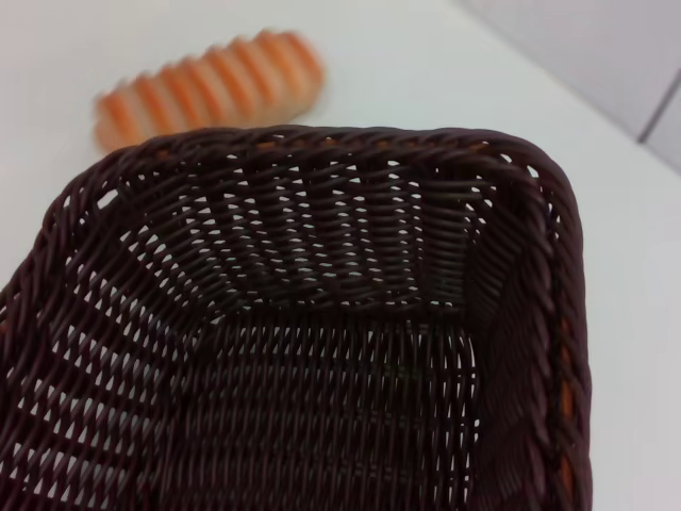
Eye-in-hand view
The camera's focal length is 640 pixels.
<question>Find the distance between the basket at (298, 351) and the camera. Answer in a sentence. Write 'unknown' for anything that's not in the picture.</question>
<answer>The camera sees the basket at (298, 351) at a depth of 36 cm.</answer>
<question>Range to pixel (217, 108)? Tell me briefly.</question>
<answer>Judging by eye, pixel (217, 108) is 41 cm from the camera.</answer>
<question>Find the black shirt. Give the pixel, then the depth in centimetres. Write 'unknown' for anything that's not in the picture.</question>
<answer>unknown</answer>
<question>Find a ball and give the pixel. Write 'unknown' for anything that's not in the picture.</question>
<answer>unknown</answer>
